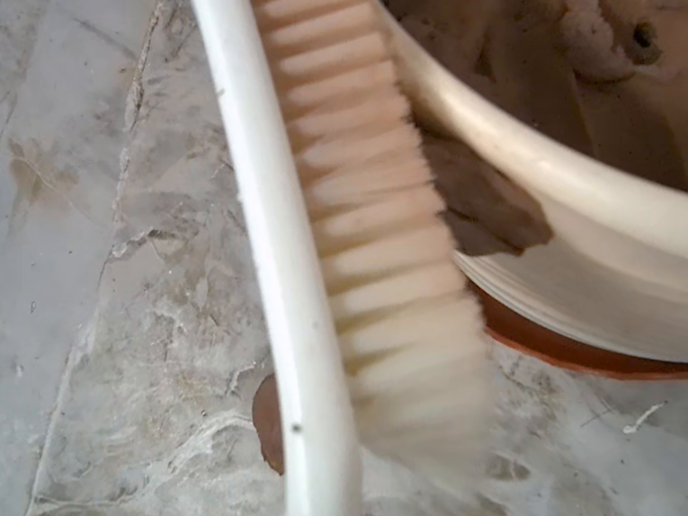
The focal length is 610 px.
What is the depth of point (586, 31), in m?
0.158
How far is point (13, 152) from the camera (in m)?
0.355
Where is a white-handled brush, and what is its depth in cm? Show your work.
Pixel: (372, 315)
Edge pixels: (272, 351), (481, 326)
Span in the image = sqrt((481 - 272)^2 + (351 - 326)^2) = 210 px
True span ≈ 3.1 cm
Depth = focal length * true span / span in the image = 610 * 3.1 / 210 = 9.0 cm
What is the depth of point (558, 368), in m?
0.242
